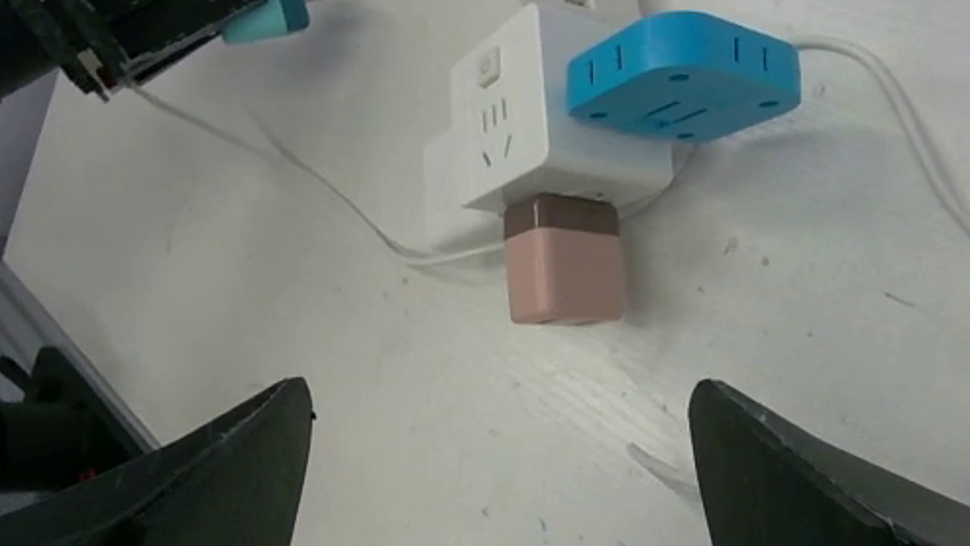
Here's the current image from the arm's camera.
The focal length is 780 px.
The distance from the camera to the blue plug at (680, 75) is 22.1 centimetres.
Measured against the claw, the teal plug at (283, 16) lies left.
The side of the gripper that the blue plug at (680, 75) is on is the right.
The approach depth from the fingertips to the teal plug at (283, 16) is about 28.2 centimetres.
